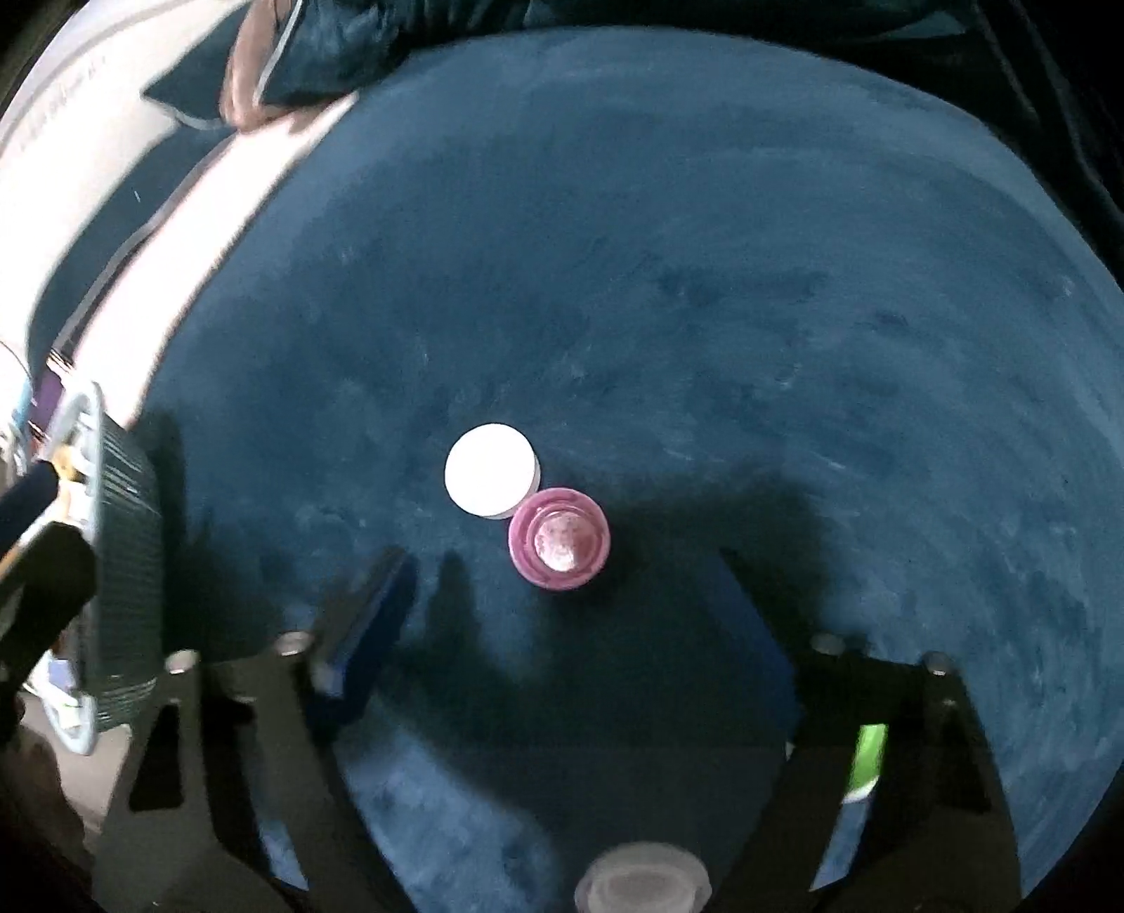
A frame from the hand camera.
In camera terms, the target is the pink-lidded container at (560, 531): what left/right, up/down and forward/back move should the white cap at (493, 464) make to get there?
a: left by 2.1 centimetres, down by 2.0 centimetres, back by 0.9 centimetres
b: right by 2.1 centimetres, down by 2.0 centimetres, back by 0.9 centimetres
b
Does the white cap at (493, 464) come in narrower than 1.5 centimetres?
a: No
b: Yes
a
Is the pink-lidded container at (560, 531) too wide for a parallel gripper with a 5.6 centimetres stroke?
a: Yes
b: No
b
